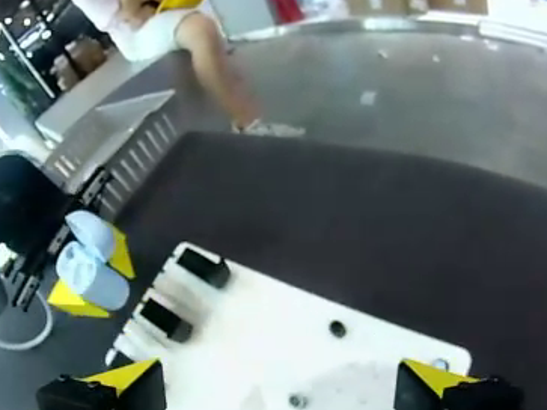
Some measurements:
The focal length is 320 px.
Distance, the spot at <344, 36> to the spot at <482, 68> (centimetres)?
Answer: That's roughly 127.6 cm.
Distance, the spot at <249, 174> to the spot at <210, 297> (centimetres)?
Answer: That's roughly 16.2 cm.
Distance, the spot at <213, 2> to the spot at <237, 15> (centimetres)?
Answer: That's roughly 30.8 cm.
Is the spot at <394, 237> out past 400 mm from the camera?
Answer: No.
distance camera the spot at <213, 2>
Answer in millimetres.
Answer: Its depth is about 2841 mm.
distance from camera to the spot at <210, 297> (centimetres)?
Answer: It's about 27.8 cm away.
